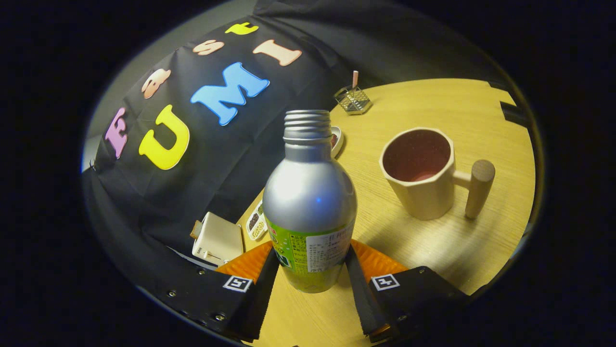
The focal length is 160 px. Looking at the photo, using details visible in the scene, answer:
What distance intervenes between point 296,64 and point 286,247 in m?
0.957

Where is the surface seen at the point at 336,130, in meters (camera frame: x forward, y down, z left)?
(0.411, -0.156, -0.065)

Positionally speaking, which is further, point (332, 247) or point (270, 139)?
point (270, 139)

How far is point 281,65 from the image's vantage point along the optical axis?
61.5 centimetres

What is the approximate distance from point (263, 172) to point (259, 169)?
0.022 metres

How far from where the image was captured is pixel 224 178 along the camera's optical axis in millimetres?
616

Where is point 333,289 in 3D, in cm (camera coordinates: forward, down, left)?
(15.2, 16.0, -2.6)

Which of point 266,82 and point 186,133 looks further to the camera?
point 266,82

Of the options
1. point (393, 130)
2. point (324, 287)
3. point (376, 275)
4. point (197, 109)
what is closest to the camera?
point (376, 275)

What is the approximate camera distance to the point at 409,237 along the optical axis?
14.0 centimetres

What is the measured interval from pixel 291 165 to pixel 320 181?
2.0 centimetres

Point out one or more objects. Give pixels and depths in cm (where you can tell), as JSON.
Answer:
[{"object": "pale wooden table", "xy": [447, 250]}, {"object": "cream faceted cup", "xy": [417, 171], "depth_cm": 16.6}, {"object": "small white dish", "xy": [336, 140]}, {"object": "little wire basket", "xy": [352, 100]}, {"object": "silver aluminium bottle", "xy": [309, 193], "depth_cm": 8.2}]

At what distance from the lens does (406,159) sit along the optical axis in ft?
0.528

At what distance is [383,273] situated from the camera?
79mm

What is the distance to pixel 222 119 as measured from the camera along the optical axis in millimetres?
569

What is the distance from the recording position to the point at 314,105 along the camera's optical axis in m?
0.737

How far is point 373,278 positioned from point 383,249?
0.322ft

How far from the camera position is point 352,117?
0.485m
